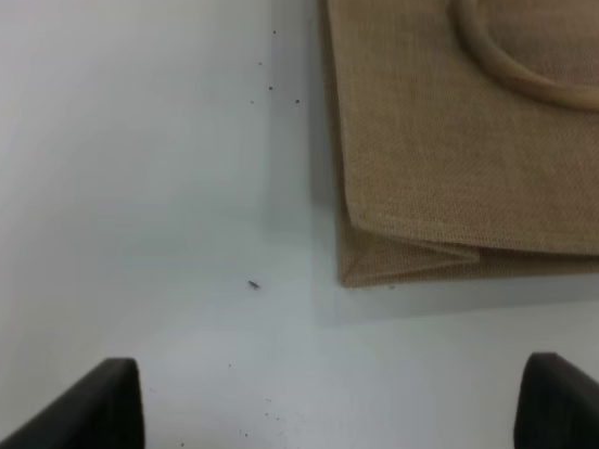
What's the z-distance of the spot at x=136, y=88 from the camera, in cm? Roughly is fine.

~49cm

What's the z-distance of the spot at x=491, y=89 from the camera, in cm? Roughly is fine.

~43cm

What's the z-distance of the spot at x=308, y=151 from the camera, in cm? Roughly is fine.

~46cm

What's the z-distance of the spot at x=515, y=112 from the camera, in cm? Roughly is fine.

~42cm

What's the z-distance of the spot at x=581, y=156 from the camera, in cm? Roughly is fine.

~40cm

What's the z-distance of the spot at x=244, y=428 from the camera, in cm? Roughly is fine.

~35cm

